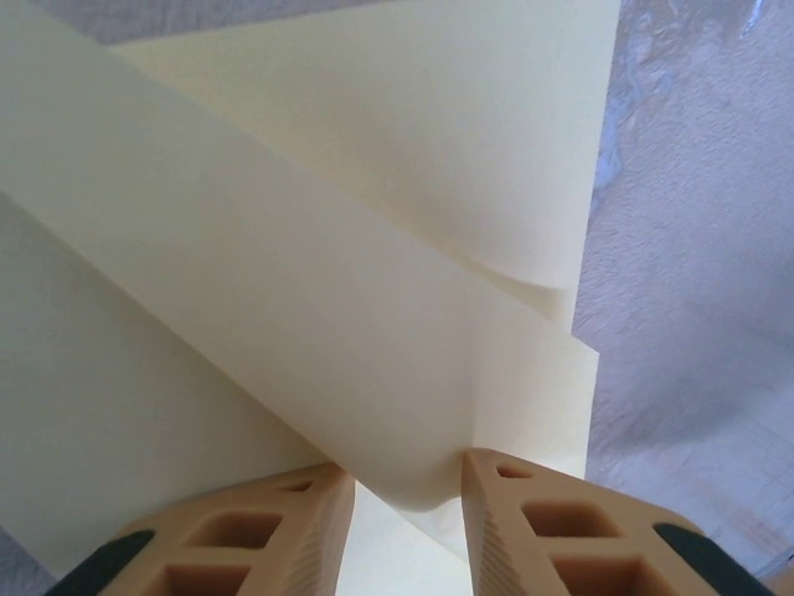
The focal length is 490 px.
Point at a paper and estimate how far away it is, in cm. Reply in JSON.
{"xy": [374, 342], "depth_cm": 7.5}
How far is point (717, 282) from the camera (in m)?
0.133
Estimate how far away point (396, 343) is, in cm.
7.8
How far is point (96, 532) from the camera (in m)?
0.069
